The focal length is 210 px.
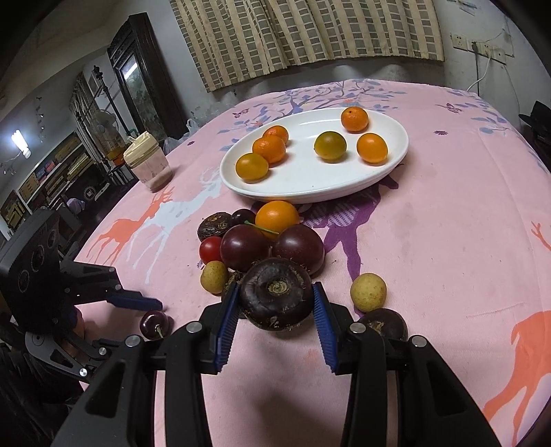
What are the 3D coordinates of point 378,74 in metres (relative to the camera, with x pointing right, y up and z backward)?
(0.512, 0.809, -0.745)

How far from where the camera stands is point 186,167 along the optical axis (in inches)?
16.53

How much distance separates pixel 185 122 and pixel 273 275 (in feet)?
5.930

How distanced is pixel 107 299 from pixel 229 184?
181 mm

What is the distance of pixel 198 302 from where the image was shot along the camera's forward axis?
0.175m

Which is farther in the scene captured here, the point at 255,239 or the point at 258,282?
the point at 255,239

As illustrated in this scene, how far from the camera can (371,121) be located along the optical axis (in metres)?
0.272

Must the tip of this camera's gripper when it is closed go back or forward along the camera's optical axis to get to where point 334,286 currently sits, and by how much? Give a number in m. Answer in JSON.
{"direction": "forward", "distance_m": 0.021}

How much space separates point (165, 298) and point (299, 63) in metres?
1.068

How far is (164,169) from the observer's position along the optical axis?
39.2 centimetres

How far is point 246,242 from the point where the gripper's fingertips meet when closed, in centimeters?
5.0

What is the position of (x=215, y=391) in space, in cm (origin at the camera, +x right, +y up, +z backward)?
(-4.3, -11.0, -11.4)

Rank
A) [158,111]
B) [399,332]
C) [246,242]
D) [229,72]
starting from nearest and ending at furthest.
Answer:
[399,332], [246,242], [229,72], [158,111]

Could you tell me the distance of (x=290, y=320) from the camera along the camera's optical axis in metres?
0.104

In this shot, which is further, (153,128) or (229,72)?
(153,128)

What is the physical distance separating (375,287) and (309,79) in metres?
1.212

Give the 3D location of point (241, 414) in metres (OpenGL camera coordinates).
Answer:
(-0.022, -0.115, -0.098)

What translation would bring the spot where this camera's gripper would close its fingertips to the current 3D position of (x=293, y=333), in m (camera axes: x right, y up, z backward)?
(0.010, -0.031, -0.003)

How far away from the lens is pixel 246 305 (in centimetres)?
11.0

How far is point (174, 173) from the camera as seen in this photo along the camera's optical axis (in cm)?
43.0

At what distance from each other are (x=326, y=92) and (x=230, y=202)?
492 mm

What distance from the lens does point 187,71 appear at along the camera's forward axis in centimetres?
113.2

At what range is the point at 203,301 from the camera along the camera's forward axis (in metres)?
0.173

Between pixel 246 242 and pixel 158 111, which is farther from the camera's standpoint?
pixel 158 111

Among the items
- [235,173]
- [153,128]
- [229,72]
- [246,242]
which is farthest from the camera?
[153,128]

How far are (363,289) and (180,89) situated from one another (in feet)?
6.115

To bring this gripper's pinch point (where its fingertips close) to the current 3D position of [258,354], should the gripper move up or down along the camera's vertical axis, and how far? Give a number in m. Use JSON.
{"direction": "down", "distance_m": 0.046}
